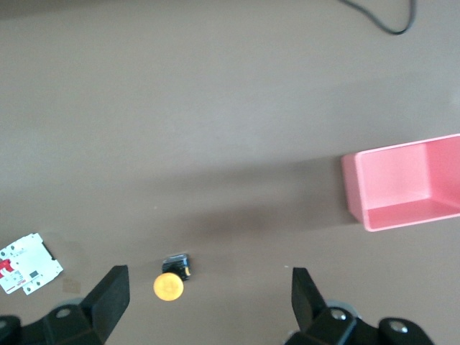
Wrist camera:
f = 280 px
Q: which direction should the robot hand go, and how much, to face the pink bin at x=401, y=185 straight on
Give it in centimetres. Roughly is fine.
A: 28 centimeters right, 1 centimeter up.
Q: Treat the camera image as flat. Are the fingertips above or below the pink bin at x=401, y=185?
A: The fingertips appear below the pink bin at x=401, y=185 in the camera image.
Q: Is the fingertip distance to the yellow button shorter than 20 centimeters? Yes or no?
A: No.
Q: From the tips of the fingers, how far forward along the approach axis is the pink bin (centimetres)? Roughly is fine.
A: 27 centimeters.
